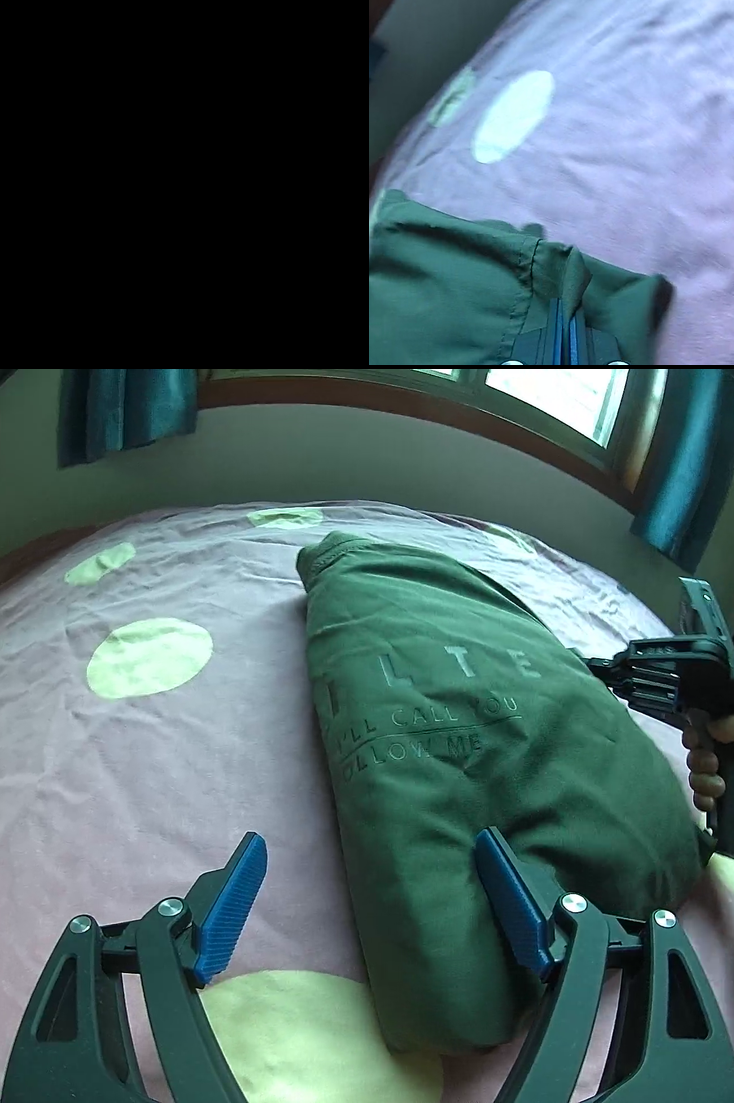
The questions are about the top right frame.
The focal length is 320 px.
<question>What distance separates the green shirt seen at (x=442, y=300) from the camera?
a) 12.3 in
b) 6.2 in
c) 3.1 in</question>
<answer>b</answer>
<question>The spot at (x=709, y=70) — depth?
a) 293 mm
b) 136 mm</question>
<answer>b</answer>
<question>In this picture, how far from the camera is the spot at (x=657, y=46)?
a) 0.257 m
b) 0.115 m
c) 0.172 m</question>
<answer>c</answer>
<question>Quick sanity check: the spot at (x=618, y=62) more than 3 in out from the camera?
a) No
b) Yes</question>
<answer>b</answer>
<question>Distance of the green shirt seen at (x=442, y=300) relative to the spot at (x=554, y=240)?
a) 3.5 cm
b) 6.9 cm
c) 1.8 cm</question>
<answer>b</answer>
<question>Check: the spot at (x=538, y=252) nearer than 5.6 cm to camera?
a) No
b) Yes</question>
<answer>a</answer>
